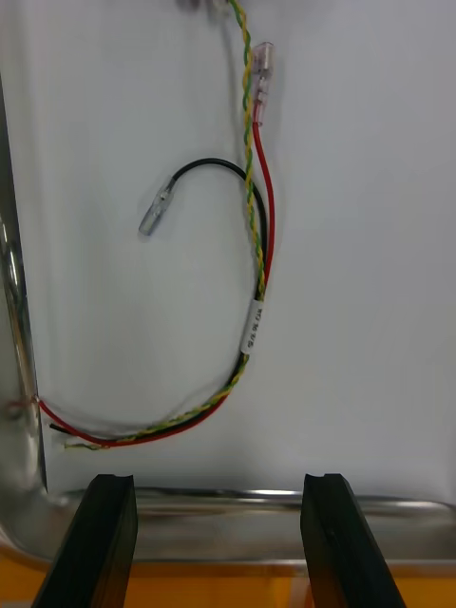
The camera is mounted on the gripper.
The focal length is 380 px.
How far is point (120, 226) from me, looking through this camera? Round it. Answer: 14 cm
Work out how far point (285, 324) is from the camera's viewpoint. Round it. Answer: 15 cm
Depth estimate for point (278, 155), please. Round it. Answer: 13 cm
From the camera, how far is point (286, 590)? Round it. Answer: 20 cm
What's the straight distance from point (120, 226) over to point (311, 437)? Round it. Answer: 13 cm
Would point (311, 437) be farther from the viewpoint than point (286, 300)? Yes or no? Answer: yes
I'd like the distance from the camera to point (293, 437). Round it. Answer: 18 cm
